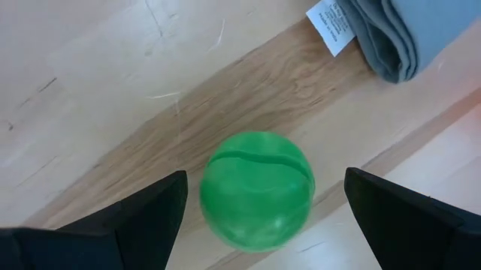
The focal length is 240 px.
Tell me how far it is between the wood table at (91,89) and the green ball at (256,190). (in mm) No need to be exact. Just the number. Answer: 87
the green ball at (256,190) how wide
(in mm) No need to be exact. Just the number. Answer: 44
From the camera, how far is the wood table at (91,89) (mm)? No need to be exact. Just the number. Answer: 110
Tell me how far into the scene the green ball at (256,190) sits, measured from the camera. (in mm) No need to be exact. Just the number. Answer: 88
